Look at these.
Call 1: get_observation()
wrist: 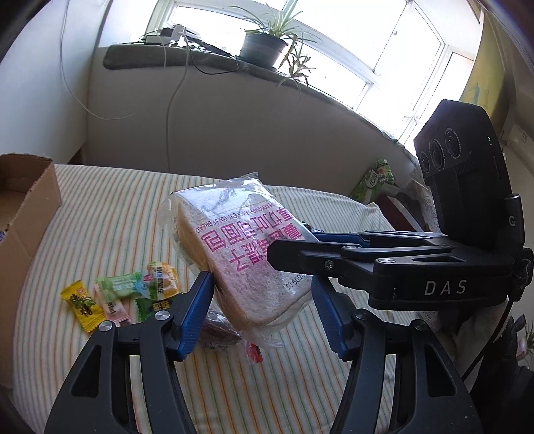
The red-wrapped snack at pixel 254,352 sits 0.133m from the camera.
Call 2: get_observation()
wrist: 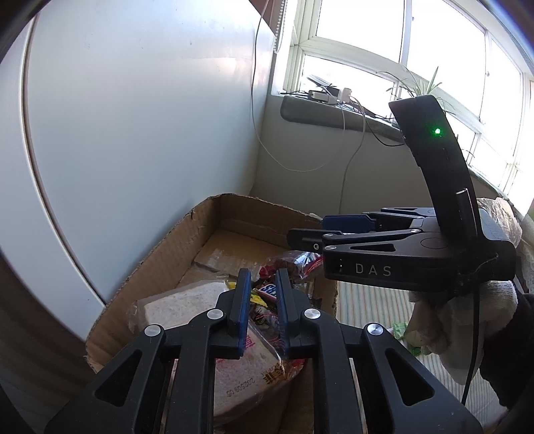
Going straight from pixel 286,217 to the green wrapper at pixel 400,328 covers 0.215m.
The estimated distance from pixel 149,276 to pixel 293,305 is 0.146m.
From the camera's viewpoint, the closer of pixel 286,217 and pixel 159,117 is pixel 159,117.
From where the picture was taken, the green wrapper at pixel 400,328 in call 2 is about 0.190m away.
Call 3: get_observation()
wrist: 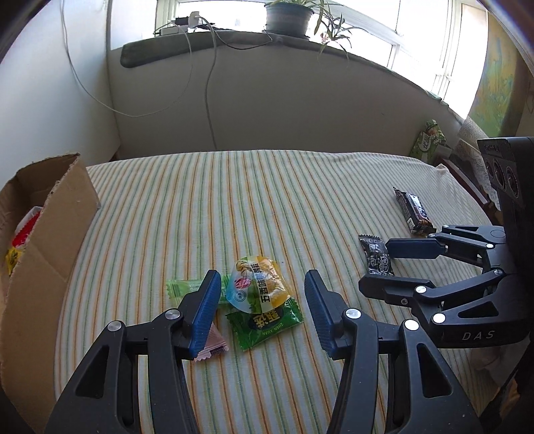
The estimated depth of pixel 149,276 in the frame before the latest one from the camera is 0.167m.
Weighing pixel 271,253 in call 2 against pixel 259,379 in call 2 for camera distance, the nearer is pixel 259,379 in call 2.
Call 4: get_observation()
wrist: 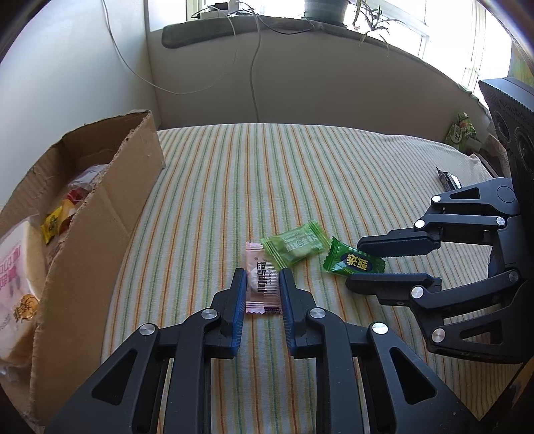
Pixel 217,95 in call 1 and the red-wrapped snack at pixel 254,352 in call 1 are 0.592m apart.
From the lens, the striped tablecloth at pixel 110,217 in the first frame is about 0.191m away.
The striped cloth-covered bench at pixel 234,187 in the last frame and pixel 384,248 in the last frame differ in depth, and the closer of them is pixel 384,248 in the last frame.
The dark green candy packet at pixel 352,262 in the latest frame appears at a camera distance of 0.124m.
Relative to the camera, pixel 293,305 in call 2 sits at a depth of 0.085m.
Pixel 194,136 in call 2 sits 0.224m from the camera.
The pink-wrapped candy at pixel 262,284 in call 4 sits 0.117m from the camera.
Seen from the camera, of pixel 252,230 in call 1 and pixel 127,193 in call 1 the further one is pixel 127,193 in call 1.
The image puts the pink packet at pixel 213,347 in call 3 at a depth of 0.102m.
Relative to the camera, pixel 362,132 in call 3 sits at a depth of 0.627m.
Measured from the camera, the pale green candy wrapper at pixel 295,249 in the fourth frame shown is 0.128m away.
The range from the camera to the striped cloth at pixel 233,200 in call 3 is 0.189m.
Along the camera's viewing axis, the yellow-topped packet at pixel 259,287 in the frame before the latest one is 0.118m out.
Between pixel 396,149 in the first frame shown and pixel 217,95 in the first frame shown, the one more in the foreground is pixel 217,95 in the first frame shown.
